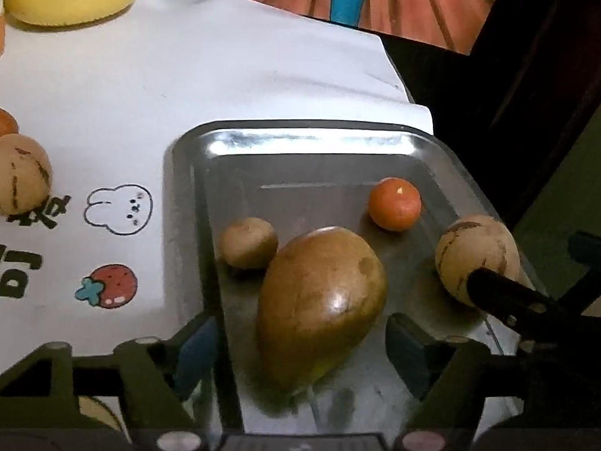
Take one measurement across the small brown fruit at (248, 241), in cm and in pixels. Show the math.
Physical size ≈ 2.6 cm
Opposite edges: (248, 217), (248, 270)
Size in the image = 270 − 217 = 53 px
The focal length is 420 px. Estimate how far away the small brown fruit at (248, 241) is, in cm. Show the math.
Distance from the camera = focal length × physical size ÷ size in the image = 420 × 2.6 ÷ 53 = 20.6 cm
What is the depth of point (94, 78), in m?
0.313
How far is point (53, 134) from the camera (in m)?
0.253
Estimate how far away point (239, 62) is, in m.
0.381
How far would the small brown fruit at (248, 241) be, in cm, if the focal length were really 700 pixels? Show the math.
Distance from the camera = focal length × physical size ÷ size in the image = 700 × 2.6 ÷ 53 = 34.3 cm
